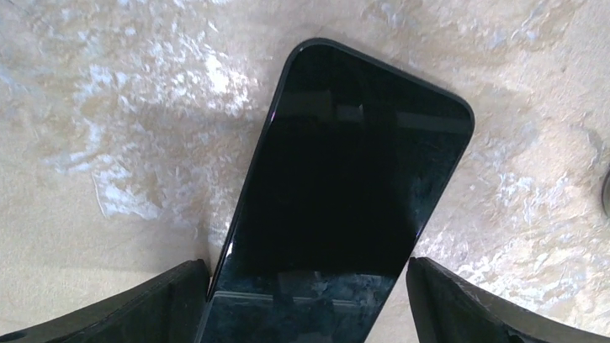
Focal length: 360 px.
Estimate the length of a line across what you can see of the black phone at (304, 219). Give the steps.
True span ~ 7.0 cm
Edge pixels: (240, 197), (408, 256)
Apparent span = sqrt((408 - 240)**2 + (256 - 197)**2) = 178 px
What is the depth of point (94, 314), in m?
0.087
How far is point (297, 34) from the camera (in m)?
0.119
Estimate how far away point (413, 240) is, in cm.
14.4
